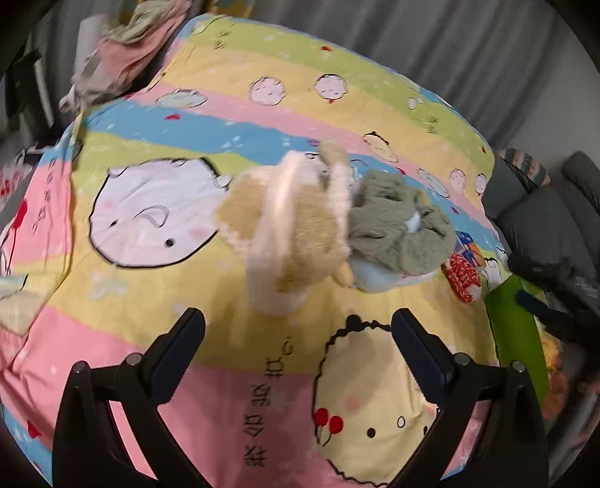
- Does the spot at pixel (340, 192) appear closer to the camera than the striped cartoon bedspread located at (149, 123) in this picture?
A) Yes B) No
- A
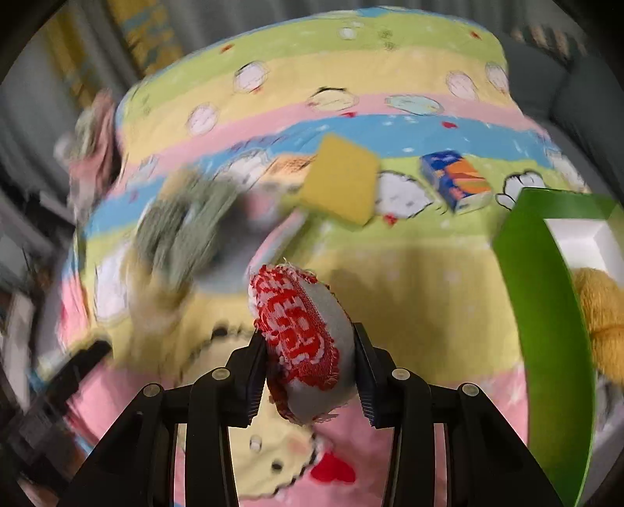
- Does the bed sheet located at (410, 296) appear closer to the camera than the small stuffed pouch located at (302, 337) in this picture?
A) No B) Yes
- A
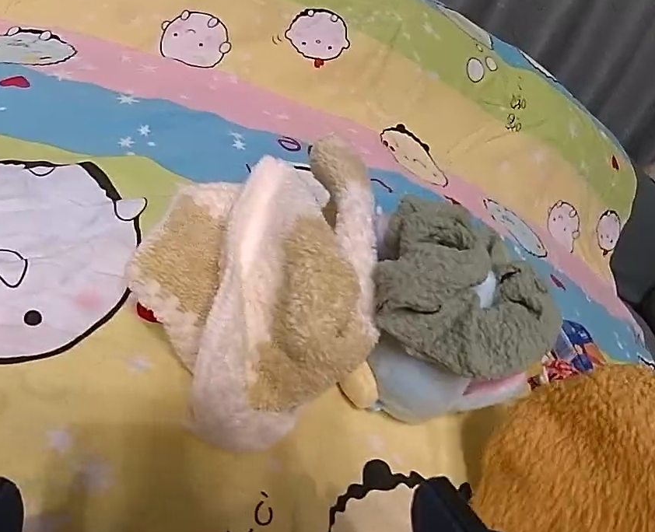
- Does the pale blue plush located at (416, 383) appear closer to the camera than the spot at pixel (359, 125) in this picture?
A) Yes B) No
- A
